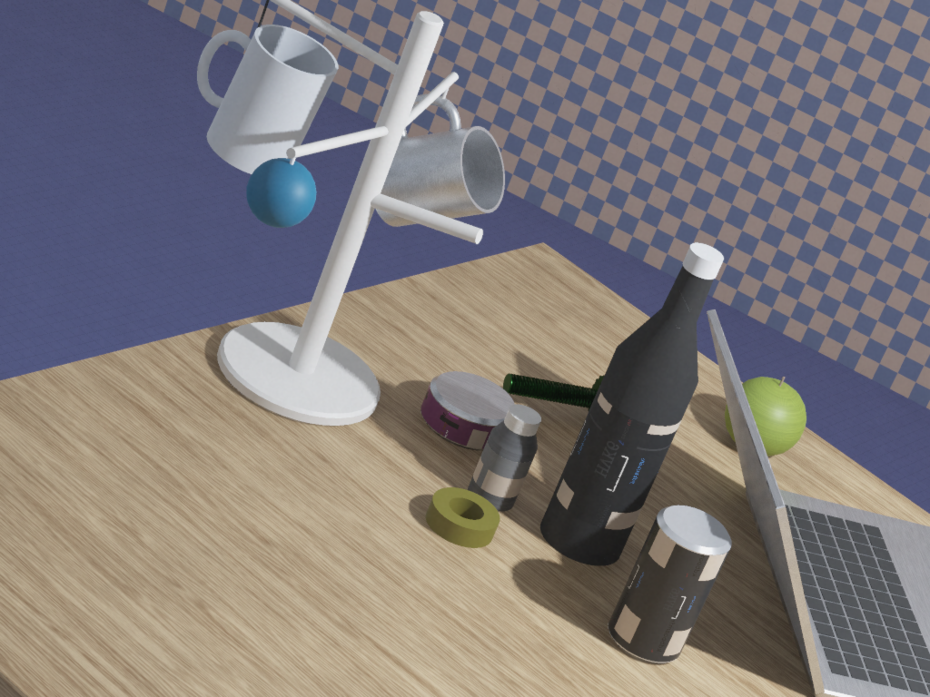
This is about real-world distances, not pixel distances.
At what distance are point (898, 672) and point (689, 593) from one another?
24.9cm

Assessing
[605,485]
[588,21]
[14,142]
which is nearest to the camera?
[605,485]

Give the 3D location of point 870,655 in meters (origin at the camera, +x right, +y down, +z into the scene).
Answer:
(0.354, 0.269, 2.388)

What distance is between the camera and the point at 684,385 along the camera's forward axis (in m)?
2.306

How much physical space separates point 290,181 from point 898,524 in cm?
76.2

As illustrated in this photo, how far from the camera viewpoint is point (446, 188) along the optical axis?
2427mm

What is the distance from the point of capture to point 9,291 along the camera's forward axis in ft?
14.304

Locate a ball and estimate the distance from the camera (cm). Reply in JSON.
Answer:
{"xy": [281, 192], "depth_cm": 219.0}

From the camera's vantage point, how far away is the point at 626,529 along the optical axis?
237.8 cm

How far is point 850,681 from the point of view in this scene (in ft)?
7.686

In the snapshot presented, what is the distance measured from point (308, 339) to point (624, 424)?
12.42 inches

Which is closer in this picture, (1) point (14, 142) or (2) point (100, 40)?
(1) point (14, 142)

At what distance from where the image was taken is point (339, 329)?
259.3 cm

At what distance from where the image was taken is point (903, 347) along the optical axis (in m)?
5.134

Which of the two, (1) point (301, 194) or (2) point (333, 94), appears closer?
(1) point (301, 194)

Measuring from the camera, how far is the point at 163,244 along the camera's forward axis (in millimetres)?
4672

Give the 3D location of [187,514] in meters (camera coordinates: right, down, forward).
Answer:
(-0.227, 0.136, 2.235)

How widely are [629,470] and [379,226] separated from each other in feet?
8.920
